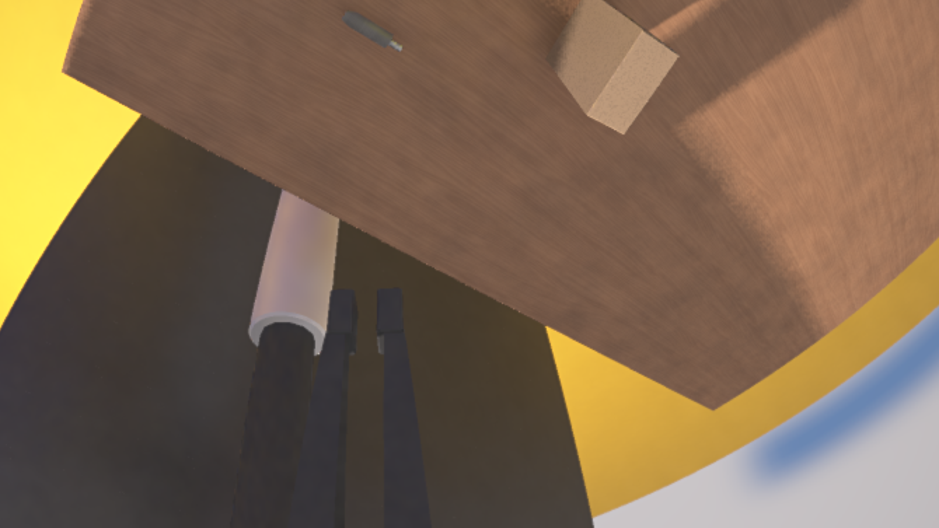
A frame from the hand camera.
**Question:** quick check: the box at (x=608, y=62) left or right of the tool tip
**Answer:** I'm going with right.

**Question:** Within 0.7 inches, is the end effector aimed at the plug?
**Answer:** Yes

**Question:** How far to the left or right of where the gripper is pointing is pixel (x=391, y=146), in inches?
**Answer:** Best guess: 0.2 inches right.

